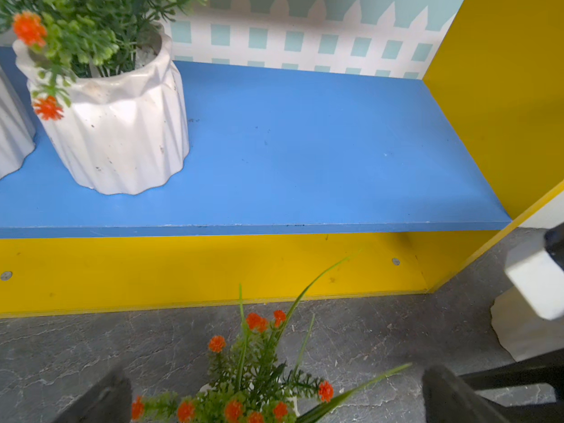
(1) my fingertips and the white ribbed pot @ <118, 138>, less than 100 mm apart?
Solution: no
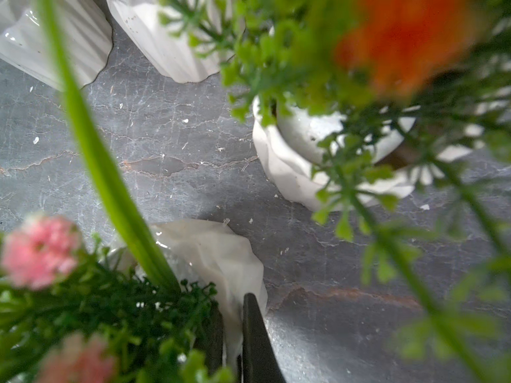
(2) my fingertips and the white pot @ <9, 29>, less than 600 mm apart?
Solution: yes
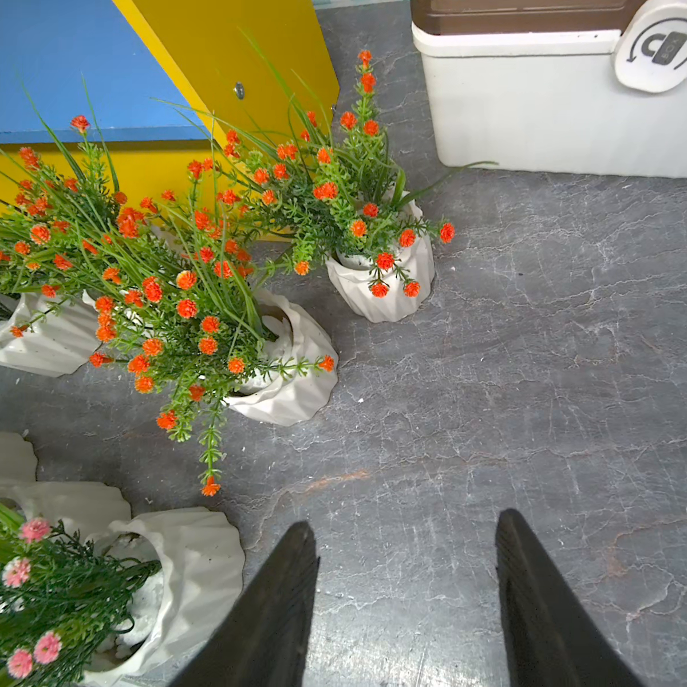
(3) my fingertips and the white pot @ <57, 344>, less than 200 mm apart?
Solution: no
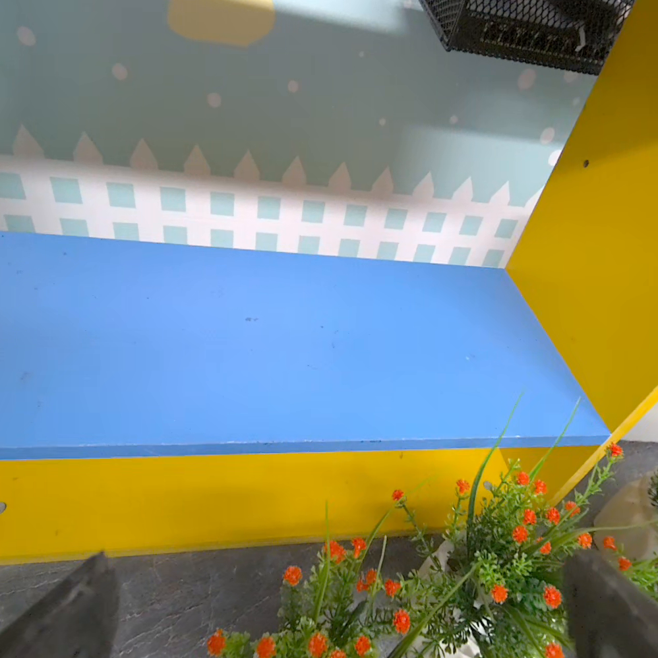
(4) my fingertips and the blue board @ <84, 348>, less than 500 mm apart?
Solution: yes
